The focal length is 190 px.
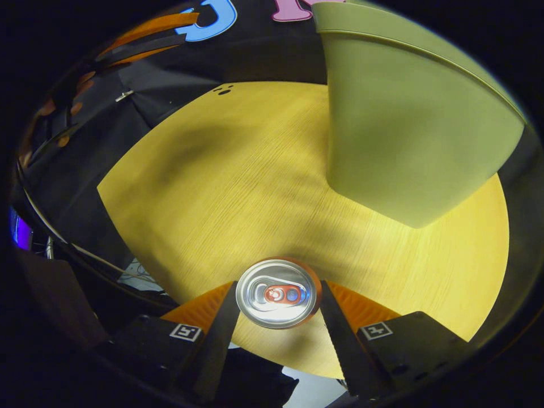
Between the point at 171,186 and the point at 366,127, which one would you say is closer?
the point at 366,127

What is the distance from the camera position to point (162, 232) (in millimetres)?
257

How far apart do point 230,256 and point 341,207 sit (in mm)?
159

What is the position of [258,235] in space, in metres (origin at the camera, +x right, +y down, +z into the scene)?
(-0.017, 0.045, 0.226)

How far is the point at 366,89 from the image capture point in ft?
0.31

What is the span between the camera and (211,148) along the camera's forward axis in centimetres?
35.5

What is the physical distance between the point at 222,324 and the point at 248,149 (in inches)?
12.51

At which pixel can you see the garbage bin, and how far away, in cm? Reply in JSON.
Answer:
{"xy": [403, 130], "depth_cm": 10.2}

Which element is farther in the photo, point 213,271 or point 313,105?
point 313,105

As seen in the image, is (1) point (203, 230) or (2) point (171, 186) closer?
(1) point (203, 230)

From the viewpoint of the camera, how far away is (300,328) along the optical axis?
14.9 centimetres

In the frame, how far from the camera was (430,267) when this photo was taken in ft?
0.50

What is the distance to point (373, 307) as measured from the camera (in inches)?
3.27

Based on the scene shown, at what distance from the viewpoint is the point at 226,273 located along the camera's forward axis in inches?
8.04

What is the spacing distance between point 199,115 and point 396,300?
2.185ft

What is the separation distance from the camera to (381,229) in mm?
198

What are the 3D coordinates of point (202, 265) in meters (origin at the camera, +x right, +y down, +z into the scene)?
(-0.092, 0.091, 0.215)

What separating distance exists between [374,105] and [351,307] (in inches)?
6.28

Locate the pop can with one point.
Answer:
(279,293)

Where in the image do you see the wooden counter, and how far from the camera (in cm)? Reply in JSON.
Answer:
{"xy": [233, 181], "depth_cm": 28.9}
